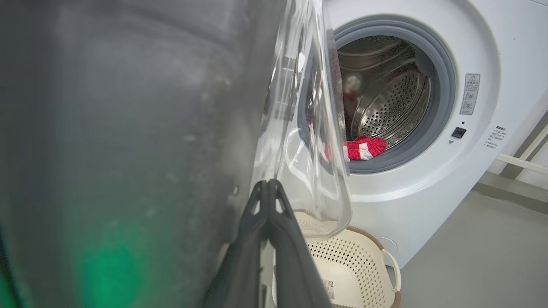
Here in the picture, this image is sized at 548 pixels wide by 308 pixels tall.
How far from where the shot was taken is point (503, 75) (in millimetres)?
345

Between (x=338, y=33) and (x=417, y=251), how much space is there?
598 mm

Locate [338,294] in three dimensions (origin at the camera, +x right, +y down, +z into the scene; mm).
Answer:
(173, 378, 532)

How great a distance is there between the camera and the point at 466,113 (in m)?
0.40

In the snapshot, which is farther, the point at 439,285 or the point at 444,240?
the point at 444,240

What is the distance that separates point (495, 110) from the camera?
373 millimetres

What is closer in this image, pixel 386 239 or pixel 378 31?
pixel 378 31

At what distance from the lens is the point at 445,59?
1.198 ft

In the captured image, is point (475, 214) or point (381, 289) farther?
point (475, 214)

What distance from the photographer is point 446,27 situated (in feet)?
1.14

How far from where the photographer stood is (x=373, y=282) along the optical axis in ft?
1.70

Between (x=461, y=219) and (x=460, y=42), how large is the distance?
90.5cm

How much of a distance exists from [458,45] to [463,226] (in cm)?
86.5

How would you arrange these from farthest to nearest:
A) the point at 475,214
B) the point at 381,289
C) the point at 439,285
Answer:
the point at 475,214, the point at 439,285, the point at 381,289

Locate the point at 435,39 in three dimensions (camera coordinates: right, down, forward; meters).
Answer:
(0.290, -0.192, 0.358)

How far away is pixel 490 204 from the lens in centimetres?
104.3

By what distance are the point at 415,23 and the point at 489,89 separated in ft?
0.62

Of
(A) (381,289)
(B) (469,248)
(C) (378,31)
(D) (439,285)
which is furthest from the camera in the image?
(B) (469,248)

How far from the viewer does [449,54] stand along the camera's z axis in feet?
1.20

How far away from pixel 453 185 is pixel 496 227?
78.8 cm

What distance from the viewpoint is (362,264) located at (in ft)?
1.86

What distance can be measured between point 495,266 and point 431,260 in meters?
0.27

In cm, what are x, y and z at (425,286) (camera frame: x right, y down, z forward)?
(45.2, 40.7, 59.1)
